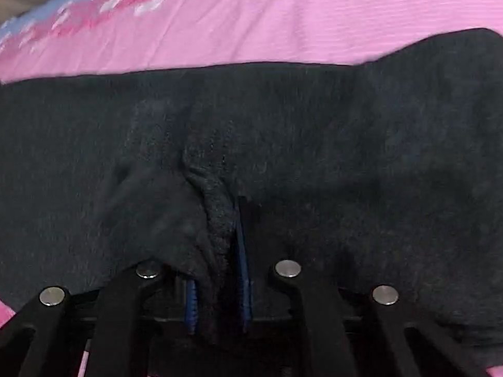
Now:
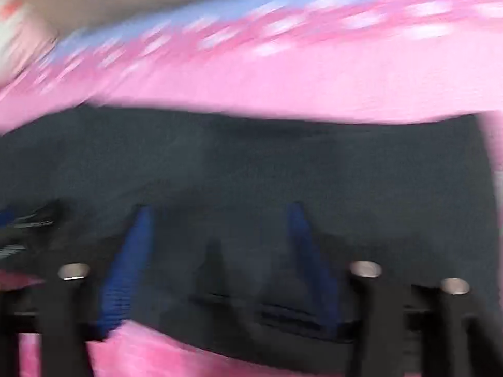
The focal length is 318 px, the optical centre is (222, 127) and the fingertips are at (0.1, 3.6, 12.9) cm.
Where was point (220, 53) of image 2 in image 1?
[113, 17]
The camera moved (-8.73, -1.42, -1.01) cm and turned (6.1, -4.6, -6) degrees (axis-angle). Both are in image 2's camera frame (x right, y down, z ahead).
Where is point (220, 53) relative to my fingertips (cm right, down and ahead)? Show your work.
Same point in image 1: (113, 17)
Lens distortion: too large to triangulate
Estimated depth ≈ 35.6 cm
Right of the camera = (x − centre x) × depth ÷ focal length = (220 − 222) × 35.6 ÷ 318 = -0.2 cm
Down from the camera = (y − centre y) × depth ÷ focal length = (53 − 127) × 35.6 ÷ 318 = -8.3 cm
Offset = (right, down, depth) − fingertips = (-0.2, -8.3, 35.6) − (0.1, 3.6, 12.9) = (-0.3, -11.9, 22.7) cm
Between the fingers? no
